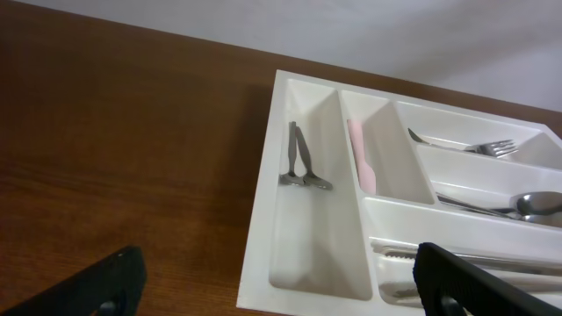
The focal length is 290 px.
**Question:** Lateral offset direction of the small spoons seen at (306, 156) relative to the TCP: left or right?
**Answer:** right

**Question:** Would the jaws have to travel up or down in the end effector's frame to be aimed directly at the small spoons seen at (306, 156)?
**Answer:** down

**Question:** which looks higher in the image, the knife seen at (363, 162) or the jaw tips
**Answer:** the knife seen at (363, 162)

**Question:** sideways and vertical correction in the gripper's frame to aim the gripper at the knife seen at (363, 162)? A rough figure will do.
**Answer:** right by 10 centimetres, then down by 9 centimetres

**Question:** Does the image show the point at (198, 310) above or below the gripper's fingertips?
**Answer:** below

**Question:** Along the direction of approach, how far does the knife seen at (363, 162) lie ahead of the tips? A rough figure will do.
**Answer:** 26 centimetres

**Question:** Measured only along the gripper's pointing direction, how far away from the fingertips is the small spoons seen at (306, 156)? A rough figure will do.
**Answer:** 25 centimetres

